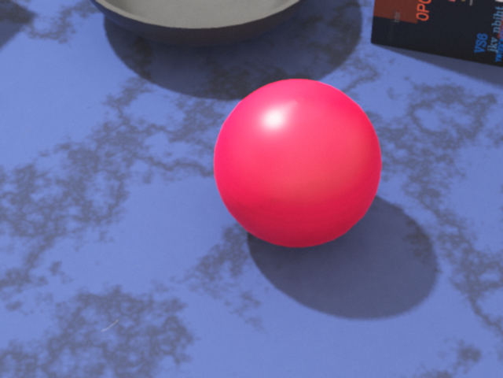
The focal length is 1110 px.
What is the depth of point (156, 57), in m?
0.54
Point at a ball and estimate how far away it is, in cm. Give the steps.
Position in the image: (297, 163)
Edge pixels: (238, 104), (356, 222)
Span in the image = √((356 − 238)² + (222 − 104)²) = 167 px
Real span ≈ 6.5 cm
Depth = focal length × real span ÷ span in the image = 1110 × 6.5 ÷ 167 = 43.2 cm
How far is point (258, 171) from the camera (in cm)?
41.3
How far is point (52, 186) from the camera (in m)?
0.48
